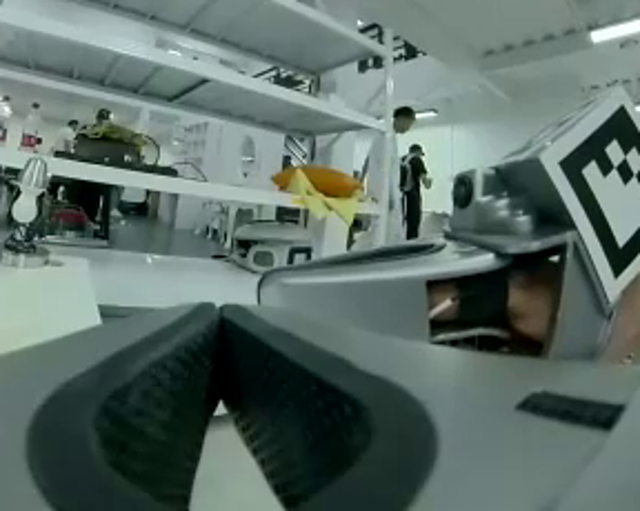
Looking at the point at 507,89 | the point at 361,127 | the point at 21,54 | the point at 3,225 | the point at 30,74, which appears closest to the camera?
the point at 21,54

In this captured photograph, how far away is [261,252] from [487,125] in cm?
460.2

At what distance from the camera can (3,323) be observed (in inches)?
14.15

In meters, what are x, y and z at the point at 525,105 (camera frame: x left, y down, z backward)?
(-3.041, -1.858, -4.371)

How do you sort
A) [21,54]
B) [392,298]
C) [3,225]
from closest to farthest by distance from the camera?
[392,298], [21,54], [3,225]

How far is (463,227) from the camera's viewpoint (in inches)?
6.69

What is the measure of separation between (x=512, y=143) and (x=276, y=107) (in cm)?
441.1

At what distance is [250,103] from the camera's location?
1.353 m

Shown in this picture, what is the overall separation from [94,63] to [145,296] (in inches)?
34.93

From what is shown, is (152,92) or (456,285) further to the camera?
(152,92)

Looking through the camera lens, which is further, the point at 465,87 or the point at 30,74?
the point at 465,87

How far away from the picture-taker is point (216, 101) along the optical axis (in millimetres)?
1345

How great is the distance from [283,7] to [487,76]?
146.51 inches

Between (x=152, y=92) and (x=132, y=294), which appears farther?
(x=152, y=92)

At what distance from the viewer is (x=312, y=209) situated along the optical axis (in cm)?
134.0

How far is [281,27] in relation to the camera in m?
1.357

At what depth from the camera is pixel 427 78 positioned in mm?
4714

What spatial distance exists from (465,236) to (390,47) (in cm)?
179.4

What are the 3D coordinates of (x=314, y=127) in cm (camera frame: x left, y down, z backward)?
(0.9, -70.1, -180.3)

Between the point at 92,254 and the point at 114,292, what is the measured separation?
42.4cm

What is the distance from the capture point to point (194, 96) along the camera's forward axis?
129.0cm

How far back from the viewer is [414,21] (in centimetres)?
260.3

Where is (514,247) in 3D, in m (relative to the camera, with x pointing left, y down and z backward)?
(-0.075, 0.001, -0.133)
